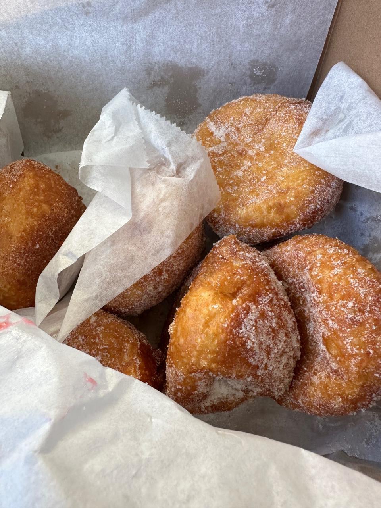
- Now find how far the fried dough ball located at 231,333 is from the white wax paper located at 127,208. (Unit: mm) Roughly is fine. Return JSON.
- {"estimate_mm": 88}
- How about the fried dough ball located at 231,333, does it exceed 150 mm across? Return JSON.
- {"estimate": false}
